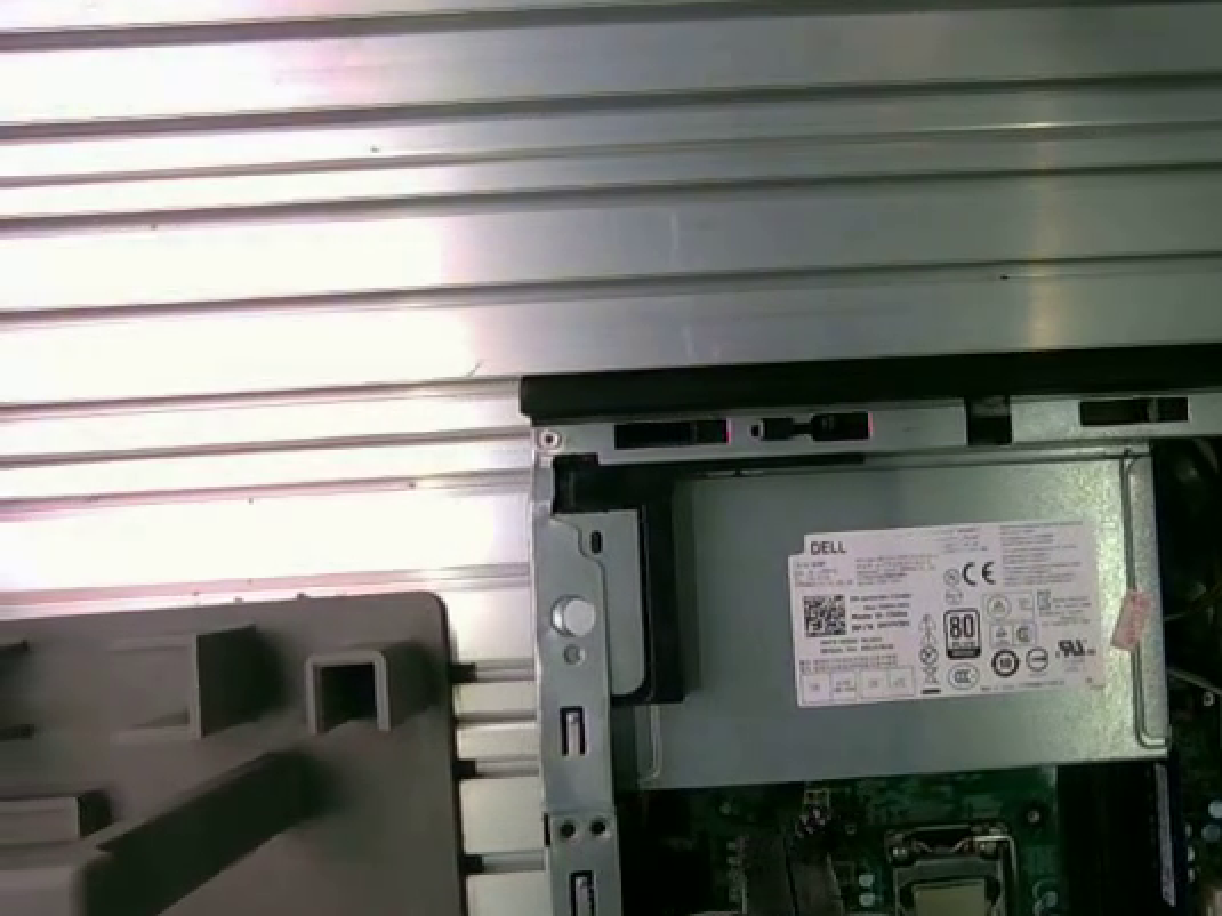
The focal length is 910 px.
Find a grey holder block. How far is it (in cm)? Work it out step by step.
Pixel: (378, 686)
Opposite edges: (307, 692), (428, 685)
Apparent size = √((428 − 307)² + (692 − 685)²) = 121 px
True size ≈ 4.8 cm
Distance from the camera = focal length × true size ÷ apparent size = 910 × 4.8 ÷ 121 = 36.1 cm
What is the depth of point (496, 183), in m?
0.38
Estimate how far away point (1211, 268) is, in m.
0.39
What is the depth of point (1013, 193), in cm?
38.9
